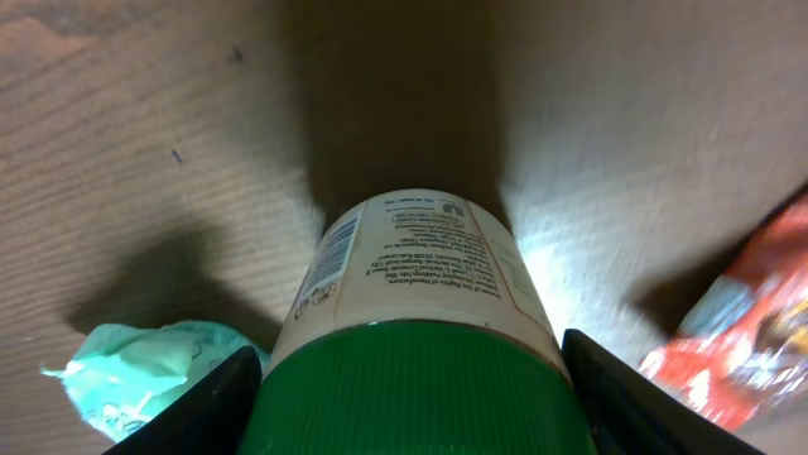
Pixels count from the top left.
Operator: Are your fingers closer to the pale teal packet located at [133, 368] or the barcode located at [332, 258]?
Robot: The barcode.
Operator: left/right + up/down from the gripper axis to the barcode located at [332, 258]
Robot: 1.5 cm left; 2.5 cm up.
